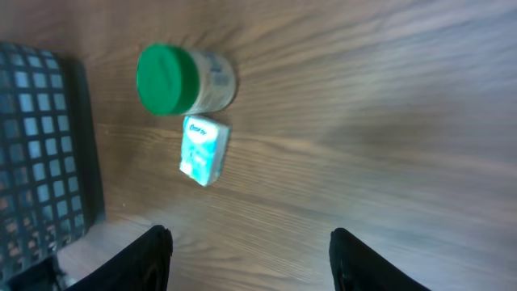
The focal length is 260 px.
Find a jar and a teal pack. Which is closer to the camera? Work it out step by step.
Jar: pixel (186, 78), depth ~ 22.9 cm
Teal pack: pixel (205, 133), depth ~ 29.6 cm
Depths: 22.9 < 29.6
Closer to the camera: jar
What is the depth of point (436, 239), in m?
0.215
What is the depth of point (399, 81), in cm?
21.0
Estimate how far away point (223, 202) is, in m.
0.340
